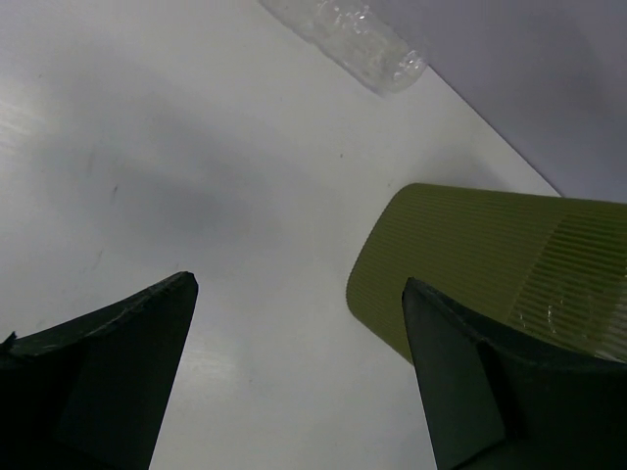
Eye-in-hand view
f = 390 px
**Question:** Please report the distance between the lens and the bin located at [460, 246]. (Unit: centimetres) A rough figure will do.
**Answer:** 35cm

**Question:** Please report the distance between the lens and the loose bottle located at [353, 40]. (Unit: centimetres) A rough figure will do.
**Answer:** 38cm

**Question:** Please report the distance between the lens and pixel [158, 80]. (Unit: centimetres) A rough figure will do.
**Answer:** 30cm

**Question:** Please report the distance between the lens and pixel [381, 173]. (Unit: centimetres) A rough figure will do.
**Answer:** 45cm

